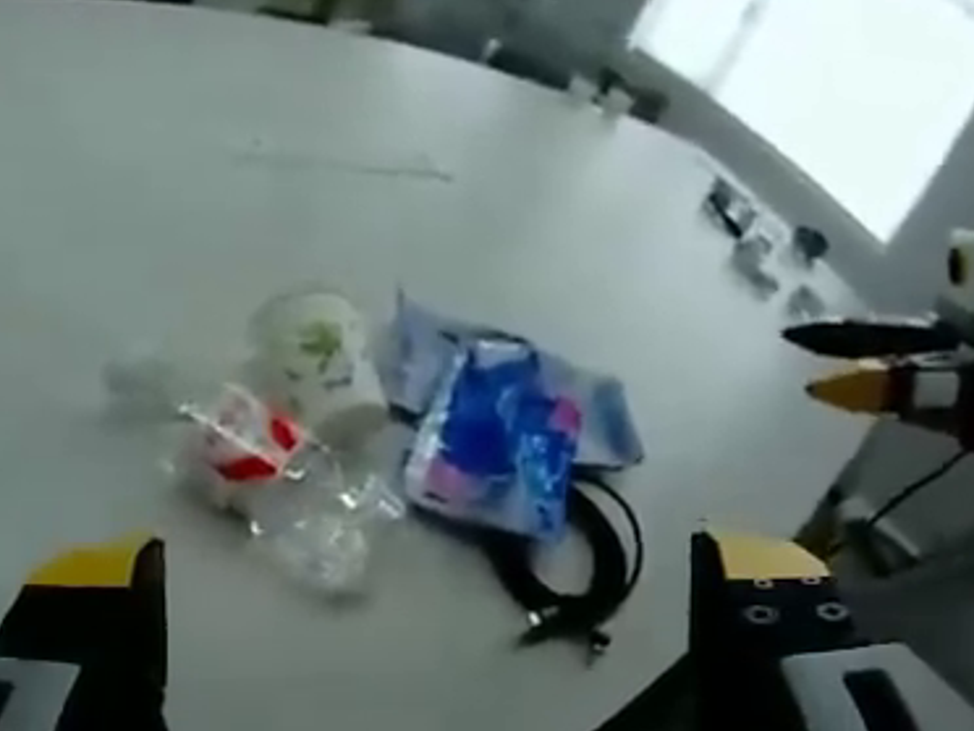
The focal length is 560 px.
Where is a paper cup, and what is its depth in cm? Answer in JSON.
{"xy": [318, 370], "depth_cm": 30.5}
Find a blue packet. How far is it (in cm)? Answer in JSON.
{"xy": [493, 449], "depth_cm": 32.7}
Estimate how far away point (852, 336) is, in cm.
29.5
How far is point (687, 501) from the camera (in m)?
0.411
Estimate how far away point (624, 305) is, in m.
0.625
